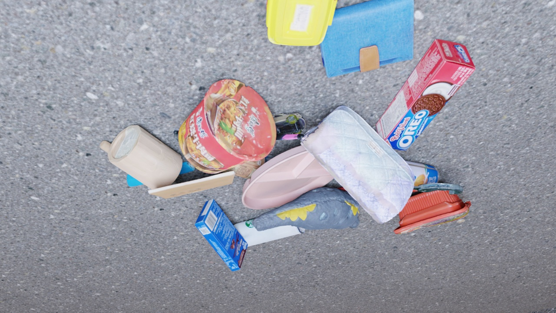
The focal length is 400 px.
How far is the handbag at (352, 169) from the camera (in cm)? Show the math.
Endpoints: (322, 120), (404, 206)
Physical span ≈ 20.1 cm
Span in pixels = √((404 − 322)² + (206 − 120)²) = 119 px
Depth = focal length × physical span ÷ span in pixels = 400 × 20.1 ÷ 119 = 67.6 cm
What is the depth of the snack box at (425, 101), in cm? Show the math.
Endpoints: (464, 45), (384, 139)
Physical span ≈ 20.7 cm
Span in pixels = √((464 − 384)² + (139 − 45)²) = 123 px
Depth = focal length × physical span ÷ span in pixels = 400 × 20.7 ÷ 123 = 67.3 cm
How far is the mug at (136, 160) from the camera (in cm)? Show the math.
Endpoints: (104, 140), (167, 185)
Physical span ≈ 14.4 cm
Span in pixels = √((167 − 104)² + (185 − 140)²) = 77 px
Depth = focal length × physical span ÷ span in pixels = 400 × 14.4 ÷ 77 = 74.8 cm
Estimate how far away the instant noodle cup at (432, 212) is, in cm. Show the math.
Endpoints: (399, 218), (470, 201)
Physical span ≈ 16.8 cm
Span in pixels = √((470 − 399)² + (218 − 201)²) = 73 px
Depth = focal length × physical span ÷ span in pixels = 400 × 16.8 ÷ 73 = 92.1 cm
